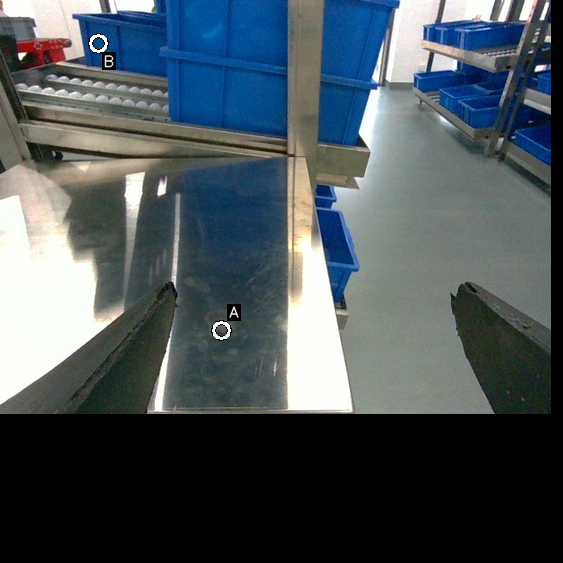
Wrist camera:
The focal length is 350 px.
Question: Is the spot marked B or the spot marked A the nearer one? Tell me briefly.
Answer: Going with the spot marked A.

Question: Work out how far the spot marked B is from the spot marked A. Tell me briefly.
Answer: Around 117.8 cm.

